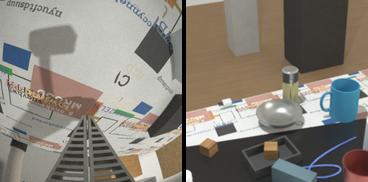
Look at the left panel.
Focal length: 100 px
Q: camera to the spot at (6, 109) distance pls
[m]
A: ~0.152m
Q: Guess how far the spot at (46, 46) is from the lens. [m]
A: ~0.092m
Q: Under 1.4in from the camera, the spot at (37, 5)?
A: nope
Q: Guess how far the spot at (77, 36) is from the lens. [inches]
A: ~3.5in
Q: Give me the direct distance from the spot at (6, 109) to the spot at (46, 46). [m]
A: ~0.179m
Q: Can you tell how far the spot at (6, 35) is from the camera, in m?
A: ~0.071m
